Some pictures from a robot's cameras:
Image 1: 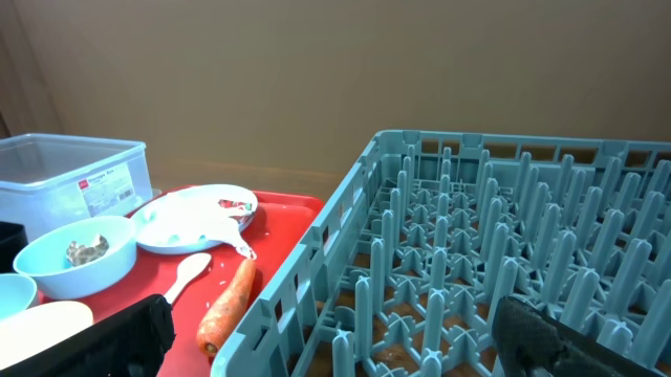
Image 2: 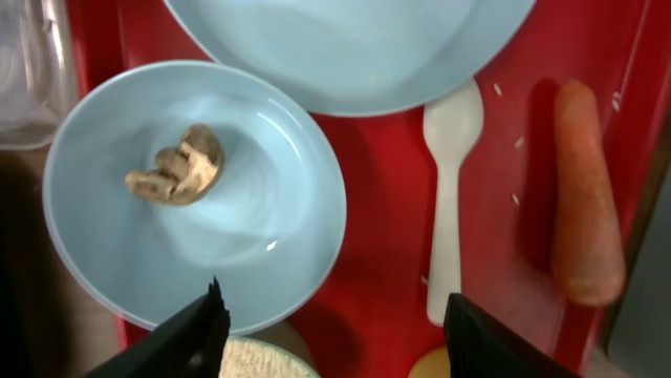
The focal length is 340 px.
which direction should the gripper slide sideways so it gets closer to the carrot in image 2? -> right
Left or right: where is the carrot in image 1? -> left
